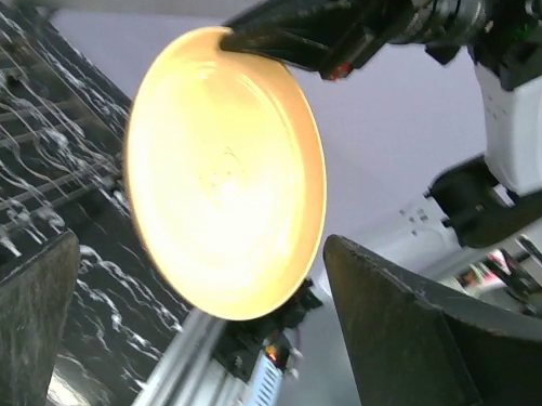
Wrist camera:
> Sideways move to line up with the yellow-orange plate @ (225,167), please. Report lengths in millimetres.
To be in line with the yellow-orange plate @ (225,167), the fingertips should slide 13 mm to the right.
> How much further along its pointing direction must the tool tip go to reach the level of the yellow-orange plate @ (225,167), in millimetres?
The approach depth from the fingertips to the yellow-orange plate @ (225,167) is about 130 mm.
